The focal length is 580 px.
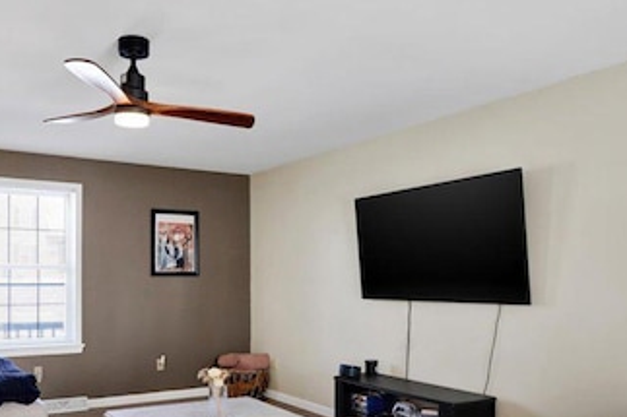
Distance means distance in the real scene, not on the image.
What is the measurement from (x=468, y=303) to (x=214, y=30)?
256 cm

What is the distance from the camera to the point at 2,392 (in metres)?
3.28

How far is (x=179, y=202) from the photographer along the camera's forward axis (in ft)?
19.6

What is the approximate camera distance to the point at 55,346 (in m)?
5.01

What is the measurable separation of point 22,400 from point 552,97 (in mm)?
3819

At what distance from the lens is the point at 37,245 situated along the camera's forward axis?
17.0 ft

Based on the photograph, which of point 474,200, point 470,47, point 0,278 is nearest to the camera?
point 470,47

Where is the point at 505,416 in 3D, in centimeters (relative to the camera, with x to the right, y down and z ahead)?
(124, 138, 391)

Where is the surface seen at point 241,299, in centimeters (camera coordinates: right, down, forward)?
(-82, 103, 634)

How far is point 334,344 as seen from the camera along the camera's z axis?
5227mm

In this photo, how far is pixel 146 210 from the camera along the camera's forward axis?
5.74 m

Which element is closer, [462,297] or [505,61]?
[505,61]

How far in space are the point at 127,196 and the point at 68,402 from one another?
2079 millimetres

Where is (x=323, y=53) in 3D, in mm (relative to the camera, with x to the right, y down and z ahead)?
(24, -798, 3233)

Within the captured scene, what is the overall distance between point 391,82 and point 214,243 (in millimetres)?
3112

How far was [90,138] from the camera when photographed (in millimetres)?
4671

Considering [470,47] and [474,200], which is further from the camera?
[474,200]

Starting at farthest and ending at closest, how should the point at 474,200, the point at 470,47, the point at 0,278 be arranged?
1. the point at 0,278
2. the point at 474,200
3. the point at 470,47

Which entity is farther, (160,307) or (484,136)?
(160,307)

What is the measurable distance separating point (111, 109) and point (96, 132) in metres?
1.84

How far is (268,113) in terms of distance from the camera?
4.23 metres

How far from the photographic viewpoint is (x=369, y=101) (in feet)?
13.4

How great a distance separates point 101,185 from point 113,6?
3.26 m
